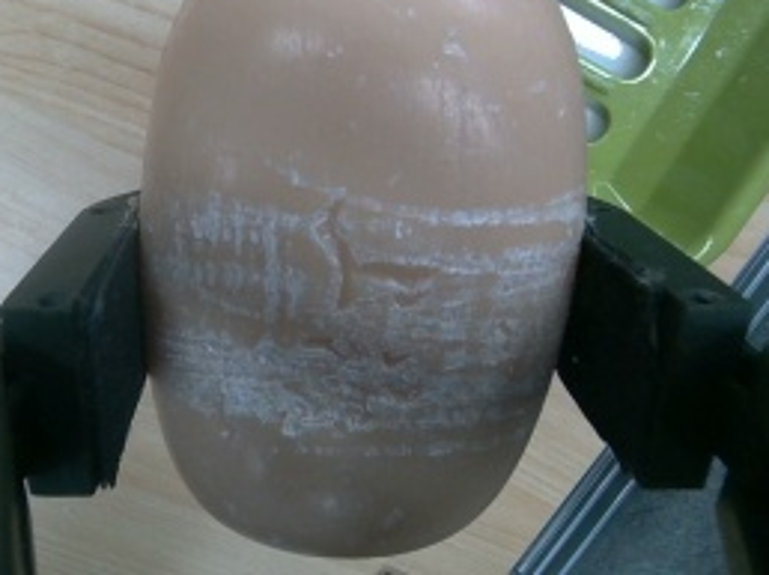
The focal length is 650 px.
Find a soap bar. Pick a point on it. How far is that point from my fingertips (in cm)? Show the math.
Where the fingertips would meet: pixel (360, 254), depth ≈ 11.2 cm
Soap bar: pixel (365, 204), depth ≈ 6.8 cm
Forward = object depth − fingertip depth = 6.8 − 11.2 = -4.4 cm
Right of the fingertips ≈ -0.3 cm
Down from the fingertips ≈ -0.8 cm
Distance = √(forward² + right² + down²) = √((-4.4)² + (-0.3)² + (-0.8)²) = 4.5 cm
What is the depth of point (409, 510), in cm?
7.9
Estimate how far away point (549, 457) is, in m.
0.196
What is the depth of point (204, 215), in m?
0.072
